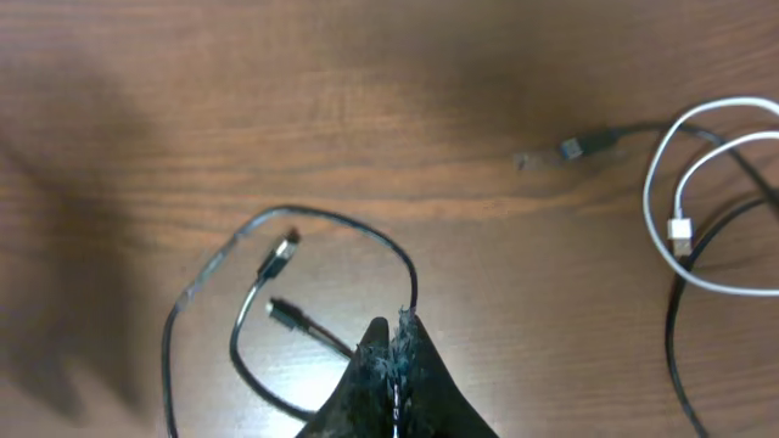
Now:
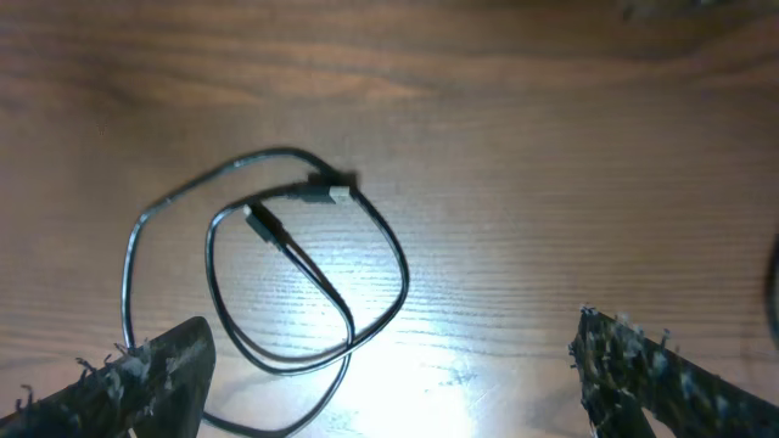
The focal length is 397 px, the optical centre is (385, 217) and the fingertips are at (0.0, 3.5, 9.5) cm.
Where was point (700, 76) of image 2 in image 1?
[580, 206]
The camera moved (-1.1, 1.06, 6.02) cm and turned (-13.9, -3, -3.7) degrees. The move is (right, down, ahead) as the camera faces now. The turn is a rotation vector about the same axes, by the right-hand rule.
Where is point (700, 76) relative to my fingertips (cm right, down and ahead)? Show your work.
Match in image 1: (580, 206)
Lens distortion: small
With the camera's turn undone = (580, 206) rotated by (13.9, 3, 3.7) degrees = (617, 120)
Parallax in x = 617 - 700 = -83 px
Pixels from centre = 617 - 385 = 232 px
Depth = (focal length · move right - pixels from centre · move ahead) / parallax = (397 · (-1.1) - 232 · 6.02) / (-83) = (-436.7 - 1396.64) / (-83) = -1833.34 / (-83) = 22.1 cm
Right of the camera ≈ 17.8 cm
Down from the camera ≈ -8.0 cm
From the fingertips = (right, down, depth) - fingertips = (17.8, -8.0, 22.1) - (0.0, 3.5, 9.5) = (17.8, -11.5, 12.6) cm
If I closed now, would that point be between the fingertips? no
